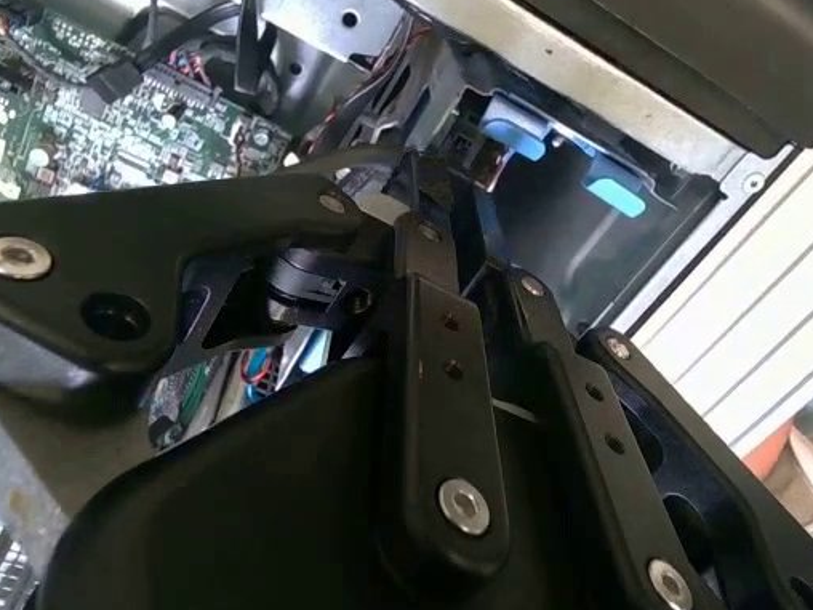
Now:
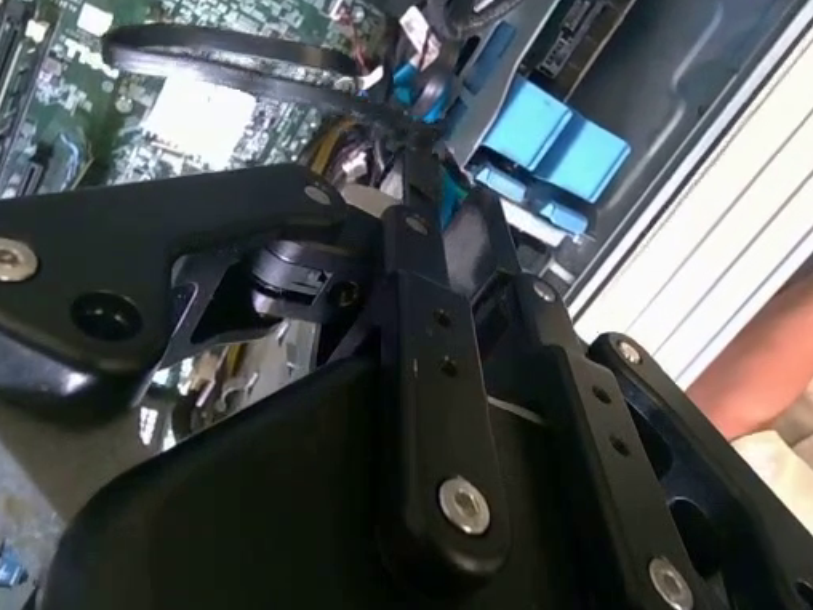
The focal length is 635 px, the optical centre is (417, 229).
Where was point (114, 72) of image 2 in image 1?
[14, 193]
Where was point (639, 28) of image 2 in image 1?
[555, 182]
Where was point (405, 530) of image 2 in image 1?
on the gripper
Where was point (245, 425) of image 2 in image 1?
on the gripper
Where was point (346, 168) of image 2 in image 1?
hidden
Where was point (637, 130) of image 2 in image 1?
hidden
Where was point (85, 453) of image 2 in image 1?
on the gripper
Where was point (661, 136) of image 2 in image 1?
hidden
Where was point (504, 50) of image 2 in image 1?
hidden
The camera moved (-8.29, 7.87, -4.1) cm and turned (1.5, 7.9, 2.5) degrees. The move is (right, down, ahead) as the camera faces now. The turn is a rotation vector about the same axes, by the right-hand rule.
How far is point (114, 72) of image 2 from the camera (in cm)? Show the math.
In image 1: (14, 193)
Lens distortion: small
Without the rotation = (14, 193) rotated by (-1.5, -7.9, -2.5) degrees = (-122, 228)
Disparity in x = -122 - 114 = -236 px
Pixels from centre = -122 - 417 = -539 px
Depth = (focal length × move right - pixels from centre × move ahead) / disparity = (635 × (-8.29) - (-539) × (-4.1)) / (-236) = (-5264.15 - 2209.9) / (-236) = -7474.05 / (-236) = 31.7 cm
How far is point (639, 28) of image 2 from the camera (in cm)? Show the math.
In image 1: (555, 182)
Lens distortion: small
Without the rotation = (555, 182) rotated by (-1.5, -7.9, -2.5) degrees = (464, 196)
Disparity in x = 464 - 639 = -175 px
Pixels from centre = 464 - 417 = 47 px
Depth = (focal length × move right - pixels from centre × move ahead) / disparity = (635 × (-8.29) - 47 × (-4.1)) / (-175) = (-5264.15 - (-192.7)) / (-175) = -5071.45 / (-175) = 29.0 cm
